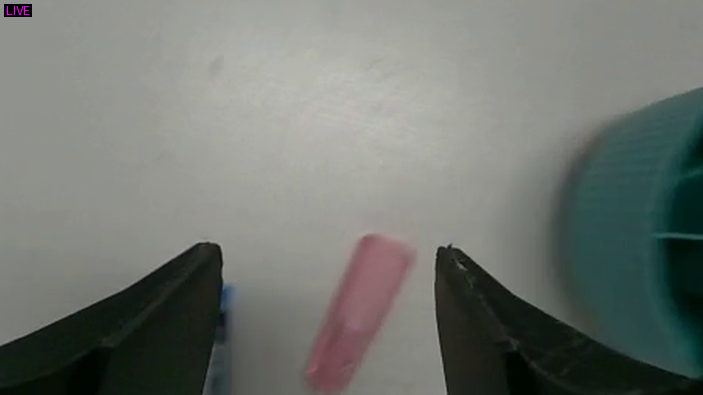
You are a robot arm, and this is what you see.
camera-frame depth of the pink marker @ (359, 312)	30.3 centimeters
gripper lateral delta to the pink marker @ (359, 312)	right: 1.1 centimeters
